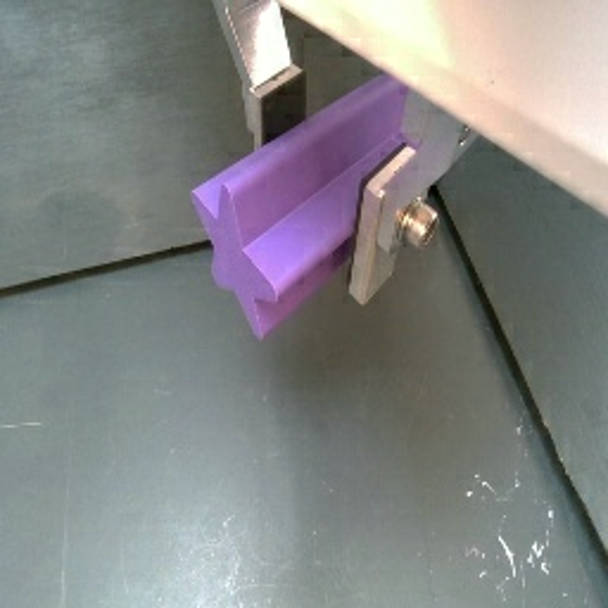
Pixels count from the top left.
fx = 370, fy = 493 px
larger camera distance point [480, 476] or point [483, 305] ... Point [483, 305].
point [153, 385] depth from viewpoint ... 212 mm.
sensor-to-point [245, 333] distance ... 227 mm.
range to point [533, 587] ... 174 mm.
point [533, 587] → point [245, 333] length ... 175 mm.
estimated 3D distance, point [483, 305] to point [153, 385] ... 207 mm.
